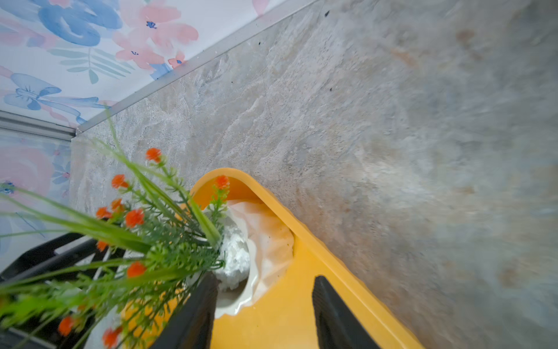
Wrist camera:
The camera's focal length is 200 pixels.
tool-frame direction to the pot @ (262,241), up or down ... down
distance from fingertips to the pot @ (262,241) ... 2.2 in
